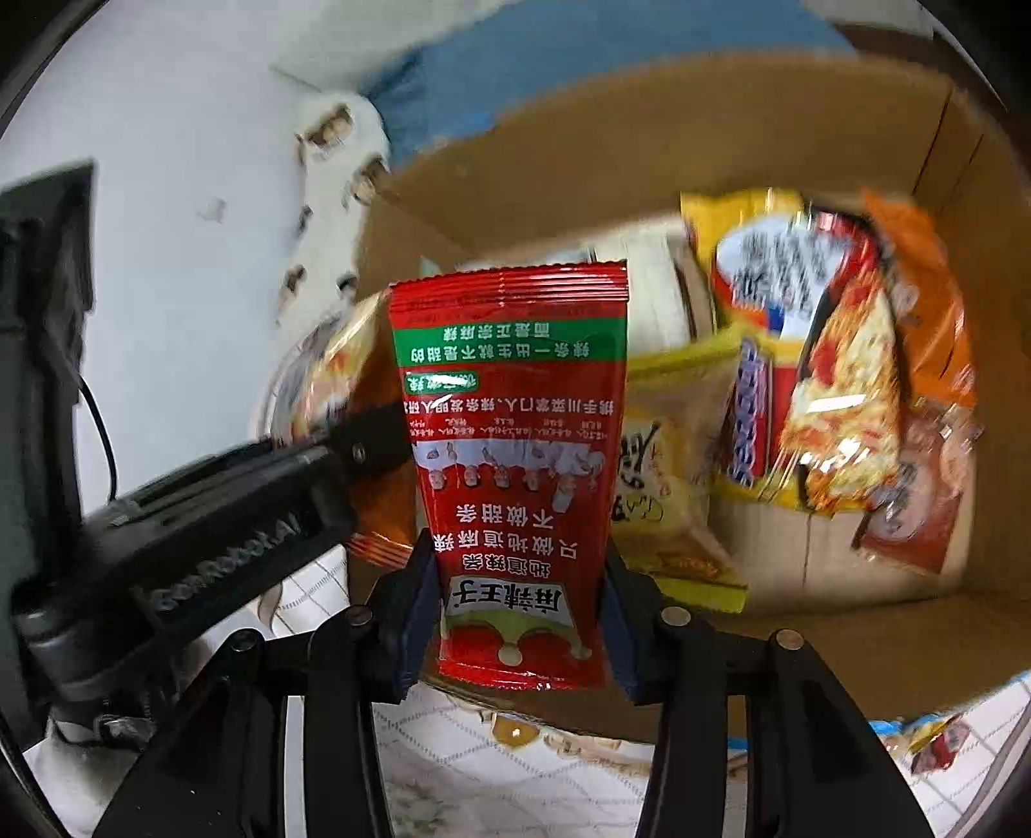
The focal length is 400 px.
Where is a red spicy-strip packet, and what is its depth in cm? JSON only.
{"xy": [516, 465], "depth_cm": 8.4}
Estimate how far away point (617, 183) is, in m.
0.18
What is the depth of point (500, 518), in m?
0.09
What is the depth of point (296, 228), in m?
0.99
